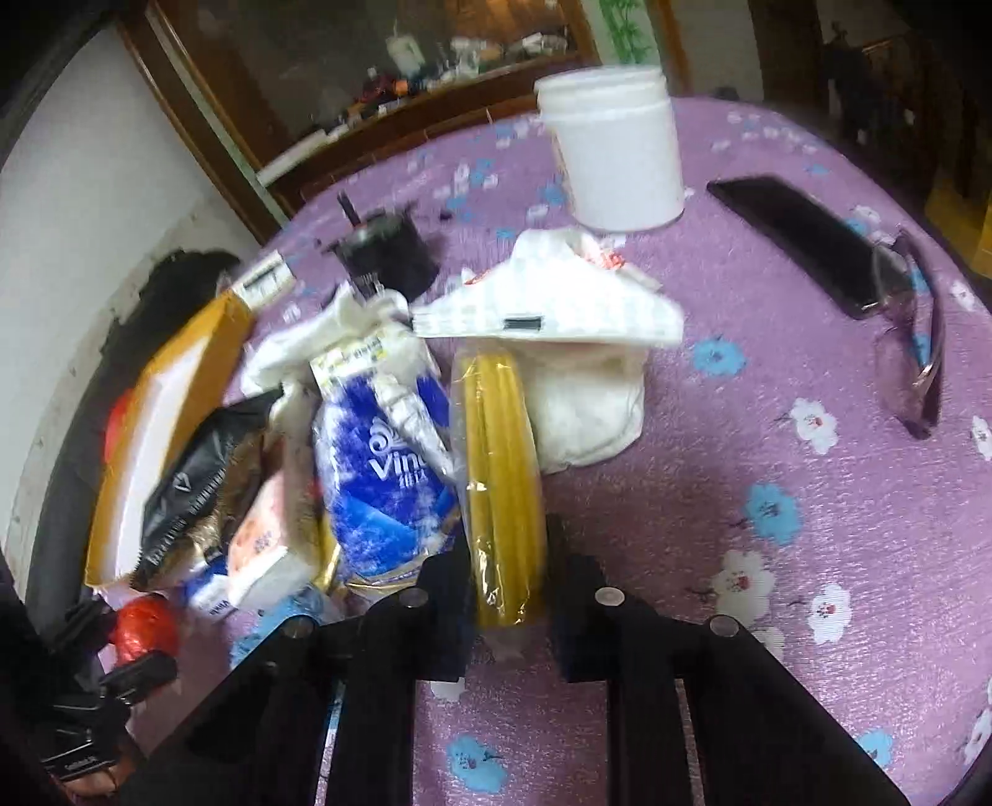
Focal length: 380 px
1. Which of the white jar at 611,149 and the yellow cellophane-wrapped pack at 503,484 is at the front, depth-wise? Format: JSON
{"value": "yellow cellophane-wrapped pack"}
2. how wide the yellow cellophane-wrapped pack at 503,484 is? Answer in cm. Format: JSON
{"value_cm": 2.1}
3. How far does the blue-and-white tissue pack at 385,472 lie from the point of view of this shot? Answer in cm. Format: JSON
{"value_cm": 11.7}
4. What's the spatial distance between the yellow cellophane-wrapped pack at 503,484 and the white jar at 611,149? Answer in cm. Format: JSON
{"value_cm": 19.7}
